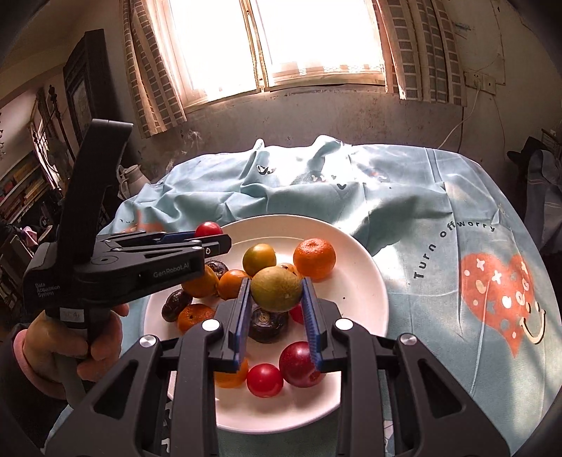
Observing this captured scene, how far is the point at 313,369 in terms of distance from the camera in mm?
134

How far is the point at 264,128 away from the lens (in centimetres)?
97.1

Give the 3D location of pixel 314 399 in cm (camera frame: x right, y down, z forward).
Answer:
(2.9, 13.5, 13.1)

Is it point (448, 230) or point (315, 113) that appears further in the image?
point (315, 113)

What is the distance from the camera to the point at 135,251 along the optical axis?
11.4 cm

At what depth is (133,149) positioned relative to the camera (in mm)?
1276

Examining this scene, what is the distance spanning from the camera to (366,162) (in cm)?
40.4

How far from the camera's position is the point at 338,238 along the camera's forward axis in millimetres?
243

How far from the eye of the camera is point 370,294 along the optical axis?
188 millimetres

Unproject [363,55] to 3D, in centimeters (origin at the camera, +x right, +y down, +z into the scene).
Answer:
(35.0, -71.1, 61.9)

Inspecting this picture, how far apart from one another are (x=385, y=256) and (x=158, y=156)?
148.3 centimetres

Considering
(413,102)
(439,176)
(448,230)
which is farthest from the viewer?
(413,102)

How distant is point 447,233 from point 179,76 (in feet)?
4.501

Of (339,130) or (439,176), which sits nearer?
(439,176)

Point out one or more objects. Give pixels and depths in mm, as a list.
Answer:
- yellow-green round fruit (277, 289): 106 mm
- plate (365, 282): 201 mm

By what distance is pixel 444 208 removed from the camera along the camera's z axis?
0.236m

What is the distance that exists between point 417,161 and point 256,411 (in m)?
0.490

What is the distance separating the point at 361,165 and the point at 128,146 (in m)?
1.592
